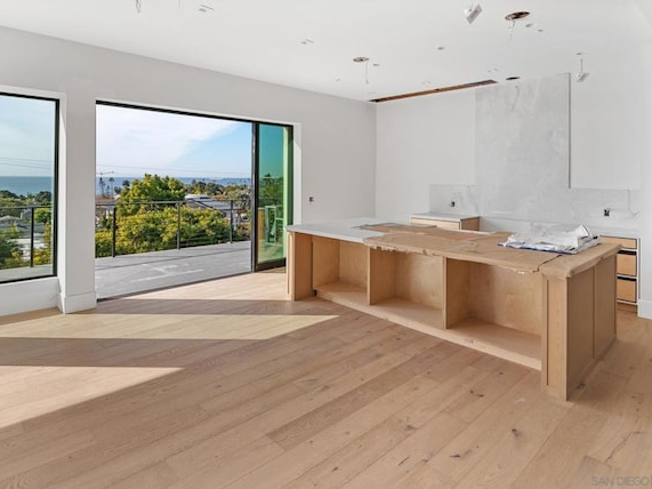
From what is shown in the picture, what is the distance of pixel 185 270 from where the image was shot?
6.24 meters

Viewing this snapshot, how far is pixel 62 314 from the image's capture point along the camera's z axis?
408cm

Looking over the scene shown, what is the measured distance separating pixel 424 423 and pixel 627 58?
14.0 ft

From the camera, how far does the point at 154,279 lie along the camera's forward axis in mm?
5686

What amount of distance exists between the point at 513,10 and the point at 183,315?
12.1 ft

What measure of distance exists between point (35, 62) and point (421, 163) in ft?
16.0

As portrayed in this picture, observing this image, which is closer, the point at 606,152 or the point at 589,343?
the point at 589,343

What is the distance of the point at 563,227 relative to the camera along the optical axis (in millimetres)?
4078

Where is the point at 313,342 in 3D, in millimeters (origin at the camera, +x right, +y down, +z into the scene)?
(-99, 755, 3393)

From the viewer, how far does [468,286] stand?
351cm

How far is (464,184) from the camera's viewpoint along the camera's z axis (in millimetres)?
6078

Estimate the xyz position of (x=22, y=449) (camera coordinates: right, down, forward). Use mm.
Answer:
(-1415, 954, 2006)

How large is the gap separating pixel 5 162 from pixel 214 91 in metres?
2.24

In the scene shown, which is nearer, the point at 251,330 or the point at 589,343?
the point at 589,343

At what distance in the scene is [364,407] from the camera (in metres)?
2.41

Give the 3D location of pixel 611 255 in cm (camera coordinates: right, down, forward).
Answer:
(196, 7, 307)

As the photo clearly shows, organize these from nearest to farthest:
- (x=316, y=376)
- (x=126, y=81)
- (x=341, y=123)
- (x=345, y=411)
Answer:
(x=345, y=411) < (x=316, y=376) < (x=126, y=81) < (x=341, y=123)

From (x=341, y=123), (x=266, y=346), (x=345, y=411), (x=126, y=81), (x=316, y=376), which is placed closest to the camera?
(x=345, y=411)

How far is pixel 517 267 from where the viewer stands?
2614 mm

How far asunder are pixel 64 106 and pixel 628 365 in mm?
5025

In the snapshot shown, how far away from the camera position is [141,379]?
8.99 feet

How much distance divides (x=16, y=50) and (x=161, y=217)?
4.13 metres

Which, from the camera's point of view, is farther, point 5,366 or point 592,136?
point 592,136
